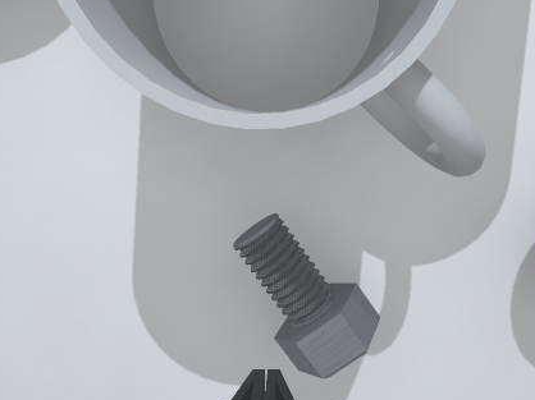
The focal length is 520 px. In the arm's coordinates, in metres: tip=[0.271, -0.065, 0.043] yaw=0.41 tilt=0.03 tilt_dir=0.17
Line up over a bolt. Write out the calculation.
Bolt: at (309, 302)
Spot straight below the gripper: (270, 280)
Error right in the picture ≈ 0.013 m
Error up in the picture ≈ 0.000 m
Picture right, in the arm's axes = (cos(yaw), sin(yaw)) = (cos(0.41), sin(0.41)) = (0.917, 0.399)
Picture up, in the arm's axes = (-sin(yaw), cos(yaw)) = (-0.399, 0.917)
Move = error right × picture right + error up × picture up = 0.013 × (0.917, 0.399) + 0.000 × (-0.399, 0.917) = (0.012, 0.005) m
Target = tip + move = (0.271, -0.065) + (0.012, 0.005) = (0.283, -0.060) m
Length of the move = √(0.012² + 0.005²) = 0.013 m
Already lined up (within 0.02 m)? 0.013 < 0.02, so yes
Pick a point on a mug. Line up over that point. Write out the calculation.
Mug: at (284, 58)
Spot straight below the gripper: (270, 280)
Error right in the picture ≈ 0.006 m
Error up in the picture ≈ 0.081 m
Picture right, in the arm's axes = (cos(yaw), sin(yaw)) = (cos(0.41), sin(0.41)) = (0.917, 0.399)
Picture up, in the arm's axes = (-sin(yaw), cos(yaw)) = (-0.399, 0.917)
Move = error right × picture right + error up × picture up = 0.006 × (0.917, 0.399) + 0.081 × (-0.399, 0.917) = (-0.027, 0.077) m
Target = tip + move = (0.271, -0.065) + (-0.027, 0.077) = (0.244, 0.012) m
Length of the move = √((-0.027)² + 0.077²) = 0.082 m
Already lined up (within 0.02 m)? 0.082 ≥ 0.02, so no
